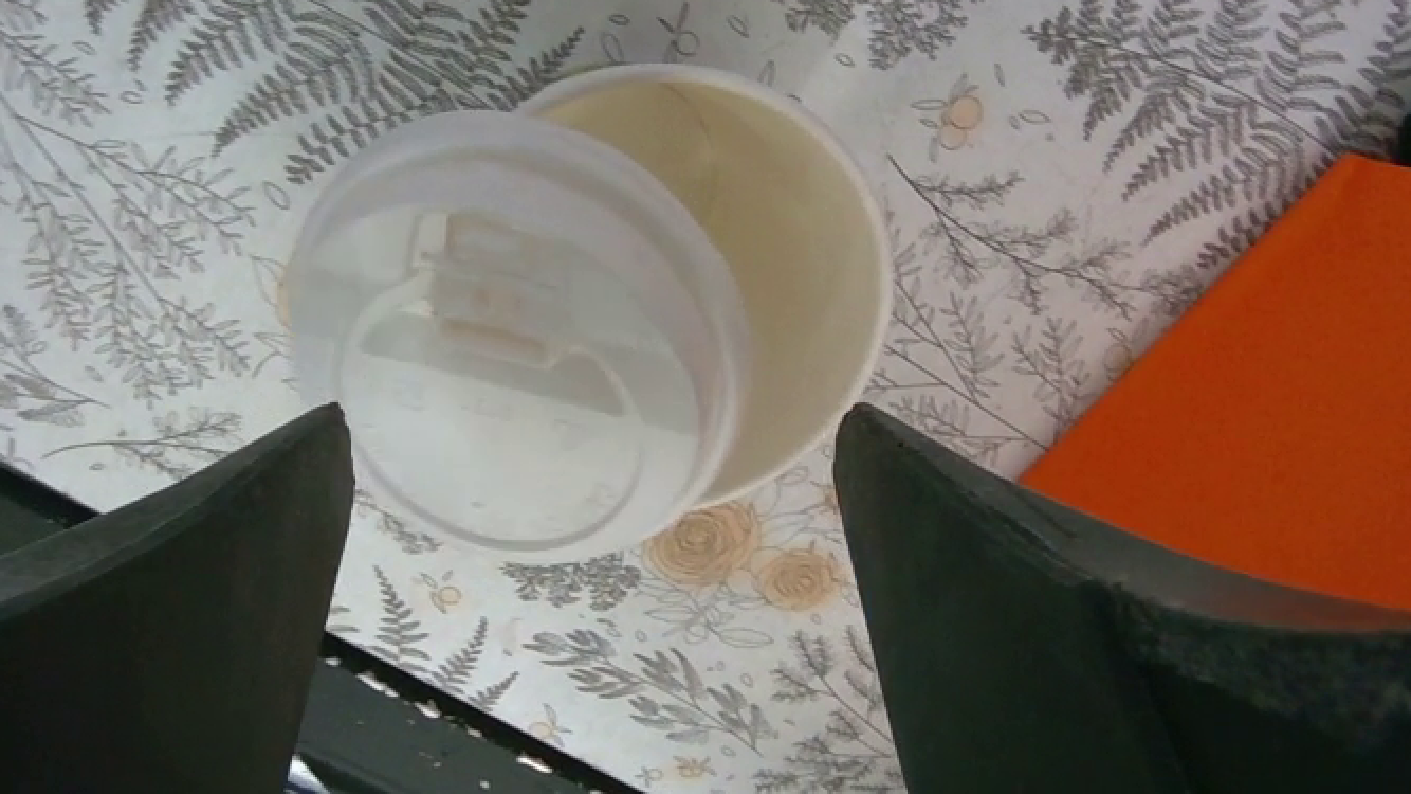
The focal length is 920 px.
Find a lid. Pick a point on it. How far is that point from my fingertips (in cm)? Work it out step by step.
Where the fingertips would meet: at (591, 426), depth ≈ 14.9 cm
Lid: at (523, 329), depth ≈ 14.1 cm
Ahead = object depth - fingertip depth = 14.1 - 14.9 = -0.8 cm
Right of the fingertips ≈ -1.0 cm
Down from the fingertips ≈ -1.6 cm
Distance = sqrt(ahead^2 + right^2 + down^2) = sqrt((-0.8)^2 + (-1.0)^2 + (-1.6)^2) = 2.0 cm
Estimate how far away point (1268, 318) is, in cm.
27.5
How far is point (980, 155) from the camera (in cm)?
27.6
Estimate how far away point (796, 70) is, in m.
0.263
